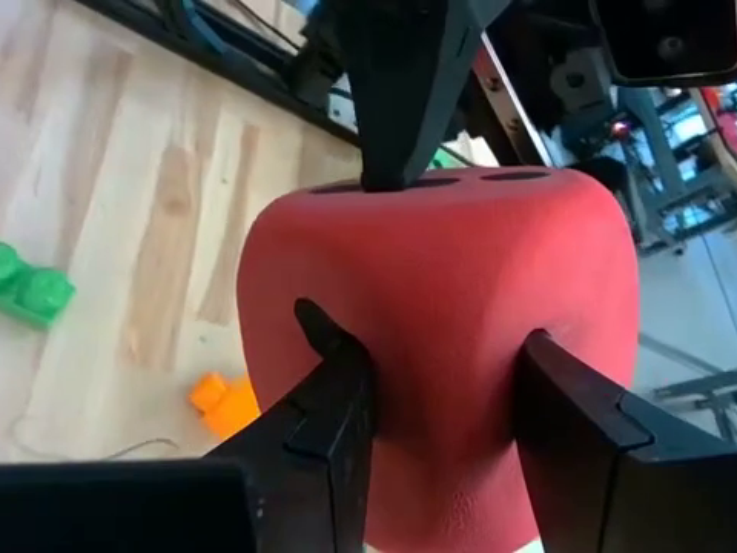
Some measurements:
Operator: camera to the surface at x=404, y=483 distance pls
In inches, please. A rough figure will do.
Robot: 4 inches
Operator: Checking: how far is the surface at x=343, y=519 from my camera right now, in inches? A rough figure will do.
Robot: 3 inches
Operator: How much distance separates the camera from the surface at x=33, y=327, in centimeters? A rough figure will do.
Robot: 35 centimeters
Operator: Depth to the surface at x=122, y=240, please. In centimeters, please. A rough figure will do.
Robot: 41 centimeters
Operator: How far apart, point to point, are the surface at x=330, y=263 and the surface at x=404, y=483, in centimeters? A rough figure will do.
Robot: 4 centimeters
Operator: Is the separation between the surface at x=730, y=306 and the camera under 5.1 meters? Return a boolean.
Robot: True
